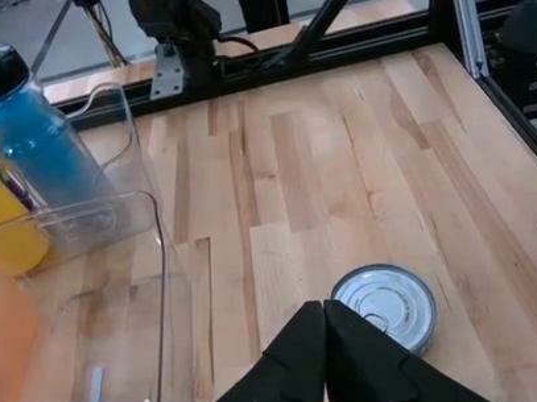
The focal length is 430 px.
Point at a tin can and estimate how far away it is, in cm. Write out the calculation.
Location: (388, 303)
Opposite edges: (352, 272), (435, 328)
Span in the image = √((435 - 352)² + (328 - 272)²) = 100 px
Actual span ≈ 8.1 cm
Distance from the camera = focal length · actual span / span in the image = 430 · 8.1 / 100 = 34.8 cm
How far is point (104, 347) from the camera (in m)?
0.402
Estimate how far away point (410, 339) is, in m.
0.321
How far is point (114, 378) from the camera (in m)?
0.379
